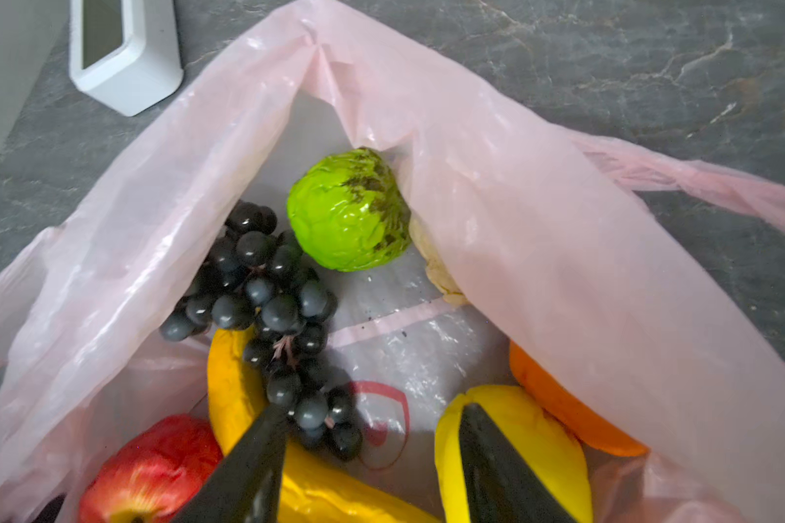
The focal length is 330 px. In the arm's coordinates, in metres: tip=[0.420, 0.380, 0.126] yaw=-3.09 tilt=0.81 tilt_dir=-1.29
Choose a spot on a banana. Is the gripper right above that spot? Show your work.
Banana: pixel (229, 382)
Where the gripper would land: (414, 379)
Error right in the picture ≈ -0.107 m
Error up in the picture ≈ 0.000 m
Picture right, in the arm's axes = (cos(yaw), sin(yaw)) = (cos(-3.09), sin(-3.09)) = (-0.999, -0.052)
Picture up, in the arm's axes = (-sin(yaw), cos(yaw)) = (0.052, -0.999)
Move = error right × picture right + error up × picture up = -0.107 × (-0.999, -0.052) + 0.000 × (0.052, -0.999) = (0.107, 0.006) m
Target = tip + move = (0.420, 0.380) + (0.107, 0.006) = (0.527, 0.386) m
Length of the move = √(0.107² + 0.006²) = 0.107 m
Lined up (within 0.02 m)? 0.107 ≥ 0.02, so no
